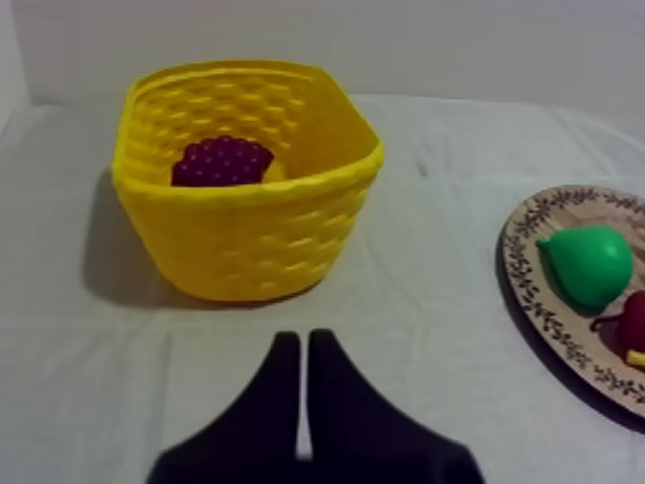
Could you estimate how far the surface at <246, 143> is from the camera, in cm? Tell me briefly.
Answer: Estimated at 47.0 cm.
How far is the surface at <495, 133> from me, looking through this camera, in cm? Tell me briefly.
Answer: Maybe 63.7 cm.
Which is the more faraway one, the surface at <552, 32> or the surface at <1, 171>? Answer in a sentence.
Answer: My answer is the surface at <552, 32>.
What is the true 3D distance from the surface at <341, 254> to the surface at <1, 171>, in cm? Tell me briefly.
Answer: roughly 41.5 cm
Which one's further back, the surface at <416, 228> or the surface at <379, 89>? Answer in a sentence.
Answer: The surface at <379, 89> is the farther one.
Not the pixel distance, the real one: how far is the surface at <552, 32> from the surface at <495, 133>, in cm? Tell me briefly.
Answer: About 21.7 cm apart.
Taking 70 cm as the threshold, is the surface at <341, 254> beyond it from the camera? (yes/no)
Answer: No
